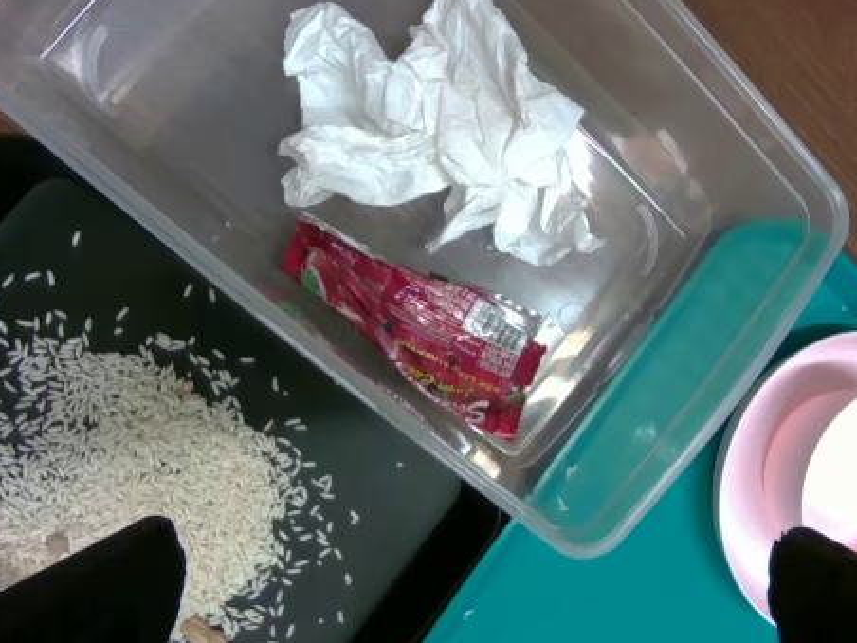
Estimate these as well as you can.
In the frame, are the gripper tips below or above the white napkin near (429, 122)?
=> The gripper tips appear below the white napkin near (429, 122) in the frame.
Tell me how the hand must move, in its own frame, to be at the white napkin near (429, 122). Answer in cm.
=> Move the gripper 2.2 centimetres left, 3.8 centimetres up and 20.4 centimetres forward.
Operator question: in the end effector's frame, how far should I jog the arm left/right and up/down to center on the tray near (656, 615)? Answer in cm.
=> Aligning the claw with the tray near (656, 615) in the gripper frame takes 10.3 centimetres right and 23.3 centimetres down.
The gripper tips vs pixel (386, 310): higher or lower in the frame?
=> In the frame, the gripper tips appear lower than pixel (386, 310).
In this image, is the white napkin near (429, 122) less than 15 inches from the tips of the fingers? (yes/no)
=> Yes.
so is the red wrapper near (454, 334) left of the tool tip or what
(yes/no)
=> Yes.
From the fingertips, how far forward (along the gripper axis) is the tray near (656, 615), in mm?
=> Roughly 179 millimetres.
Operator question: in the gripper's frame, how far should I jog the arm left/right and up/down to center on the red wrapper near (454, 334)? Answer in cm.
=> To line the gripper up with the red wrapper near (454, 334) in its own frame, it should move 1.3 centimetres left and 6.2 centimetres down.
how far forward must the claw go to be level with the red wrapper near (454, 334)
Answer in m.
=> About 0.203 metres, forward only.
